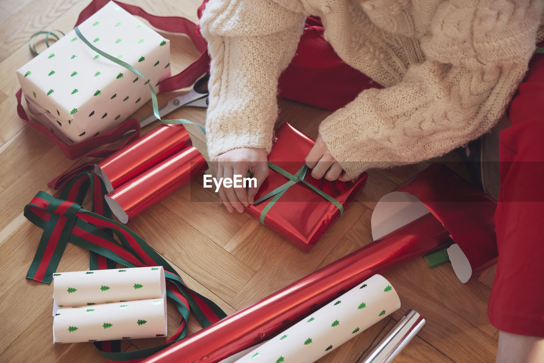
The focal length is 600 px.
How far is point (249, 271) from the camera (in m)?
0.954
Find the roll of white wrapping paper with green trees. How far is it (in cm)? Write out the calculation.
Position in the image: (109, 304)
Edge pixels: (52, 310), (165, 299)
Apparent size = sqrt((165 - 52)^2 + (310 - 299)^2) = 114 px
True size ≈ 16.3 cm
Depth = focal length * true size / apparent size = 600 * 16.3 / 114 = 85.8 cm
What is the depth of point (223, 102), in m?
0.969
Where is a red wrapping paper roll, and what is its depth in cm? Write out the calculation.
Position in the image: (156, 183)
Edge pixels: (112, 211), (202, 155)
Apparent size = sqrt((202 - 112)^2 + (211 - 155)^2) = 106 px
True size ≈ 17.0 cm
Depth = focal length * true size / apparent size = 600 * 17.0 / 106 = 96.2 cm
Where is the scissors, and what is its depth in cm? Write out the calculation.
Position in the image: (183, 100)
Edge pixels: (140, 124), (207, 87)
Apparent size = sqrt((207 - 140)^2 + (124 - 87)^2) = 77 px
True size ≈ 14.1 cm
Depth = focal length * true size / apparent size = 600 * 14.1 / 77 = 109.9 cm
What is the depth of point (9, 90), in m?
1.092
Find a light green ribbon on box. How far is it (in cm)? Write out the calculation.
Position in the image: (140, 75)
Edge pixels: (75, 27), (205, 133)
Apparent size = sqrt((205 - 75)^2 + (133 - 27)^2) = 168 px
True size ≈ 28.1 cm
Depth = focal length * true size / apparent size = 600 * 28.1 / 168 = 100.4 cm
